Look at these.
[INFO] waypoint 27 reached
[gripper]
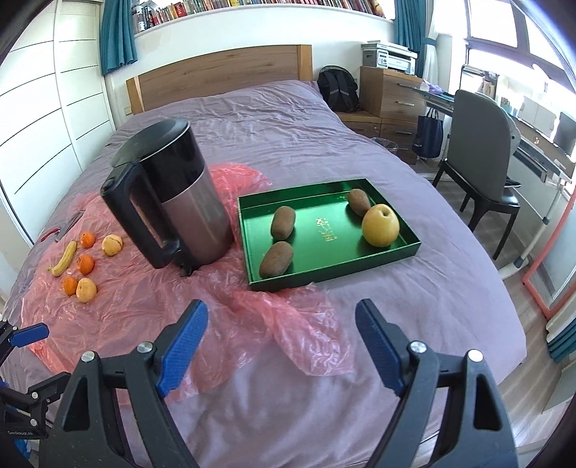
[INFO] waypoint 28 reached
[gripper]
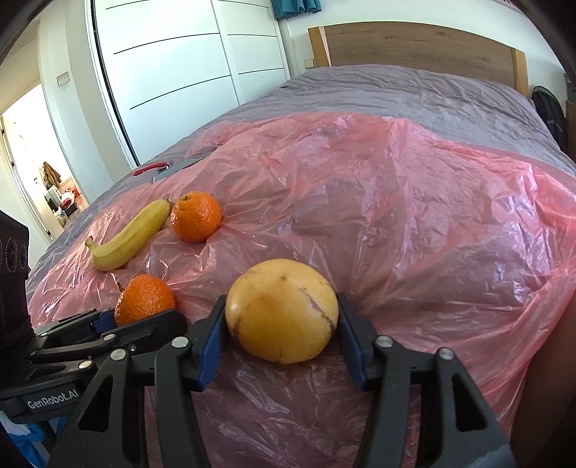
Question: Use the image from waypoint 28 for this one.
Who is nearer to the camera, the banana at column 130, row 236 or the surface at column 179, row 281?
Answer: the surface at column 179, row 281

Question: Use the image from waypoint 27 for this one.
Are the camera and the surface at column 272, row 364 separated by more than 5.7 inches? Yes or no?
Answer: yes

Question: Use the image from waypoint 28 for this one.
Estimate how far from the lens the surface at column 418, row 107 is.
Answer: 15.2 inches

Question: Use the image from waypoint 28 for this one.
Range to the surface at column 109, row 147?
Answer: 29.4 inches

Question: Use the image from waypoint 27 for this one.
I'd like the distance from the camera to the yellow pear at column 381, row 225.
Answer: 13.5 inches

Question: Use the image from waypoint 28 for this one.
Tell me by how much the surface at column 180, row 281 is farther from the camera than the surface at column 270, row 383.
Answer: 2.2 inches

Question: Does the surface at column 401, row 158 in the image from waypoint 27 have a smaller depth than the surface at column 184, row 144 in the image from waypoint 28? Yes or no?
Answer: no

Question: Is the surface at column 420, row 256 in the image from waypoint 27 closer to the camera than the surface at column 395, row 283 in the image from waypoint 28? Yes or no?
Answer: no

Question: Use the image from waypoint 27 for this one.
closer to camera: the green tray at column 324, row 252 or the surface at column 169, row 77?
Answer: the green tray at column 324, row 252

